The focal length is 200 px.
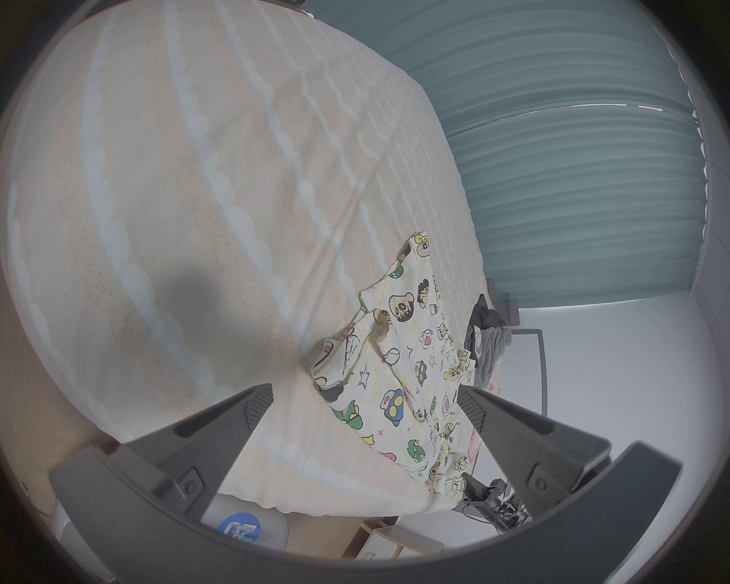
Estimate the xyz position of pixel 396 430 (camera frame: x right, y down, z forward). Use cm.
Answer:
(4.1, 18.0, 22.2)

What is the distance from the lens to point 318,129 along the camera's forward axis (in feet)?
0.60

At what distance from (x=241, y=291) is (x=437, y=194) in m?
0.59

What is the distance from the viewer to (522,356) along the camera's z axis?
1260mm

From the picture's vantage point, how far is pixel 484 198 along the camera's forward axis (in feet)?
4.03

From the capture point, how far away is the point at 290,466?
0.13 m

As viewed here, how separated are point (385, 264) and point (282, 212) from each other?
155mm

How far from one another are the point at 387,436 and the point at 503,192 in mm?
1603

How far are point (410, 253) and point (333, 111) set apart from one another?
23.6 centimetres

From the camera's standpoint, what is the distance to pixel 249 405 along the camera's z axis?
0.07 meters

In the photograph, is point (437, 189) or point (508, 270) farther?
point (508, 270)

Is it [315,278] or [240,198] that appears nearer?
[240,198]

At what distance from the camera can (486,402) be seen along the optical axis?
6.6 cm

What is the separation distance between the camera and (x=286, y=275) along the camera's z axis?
0.489 feet

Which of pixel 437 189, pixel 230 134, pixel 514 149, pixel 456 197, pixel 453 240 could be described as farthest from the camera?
pixel 514 149

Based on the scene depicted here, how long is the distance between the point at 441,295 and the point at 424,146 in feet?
1.53

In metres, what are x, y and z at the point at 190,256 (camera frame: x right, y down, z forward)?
(-0.106, -0.022, 0.094)

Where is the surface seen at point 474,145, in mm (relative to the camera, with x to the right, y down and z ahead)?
(737, -980, 1020)

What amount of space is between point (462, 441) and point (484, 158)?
63.62 inches

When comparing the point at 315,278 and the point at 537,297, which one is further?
the point at 537,297

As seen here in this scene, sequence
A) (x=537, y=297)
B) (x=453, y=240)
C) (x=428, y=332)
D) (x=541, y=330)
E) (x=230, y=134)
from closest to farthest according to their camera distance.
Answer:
(x=230, y=134), (x=428, y=332), (x=453, y=240), (x=541, y=330), (x=537, y=297)

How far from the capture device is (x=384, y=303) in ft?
0.79

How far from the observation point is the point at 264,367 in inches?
4.98
